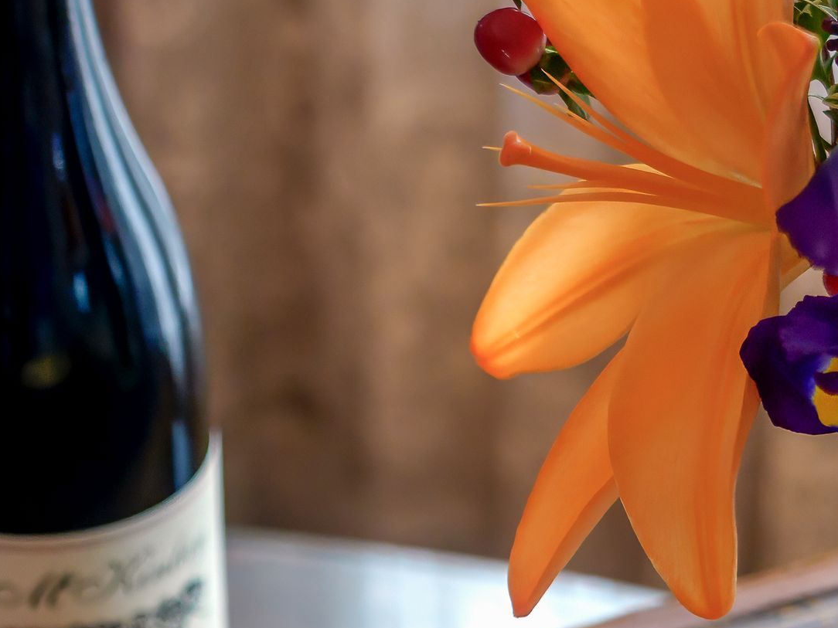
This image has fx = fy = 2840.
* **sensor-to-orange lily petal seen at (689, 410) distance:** 54.3 cm
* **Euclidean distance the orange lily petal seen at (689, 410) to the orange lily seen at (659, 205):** 4.3 cm
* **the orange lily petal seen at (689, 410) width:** 2.6 cm
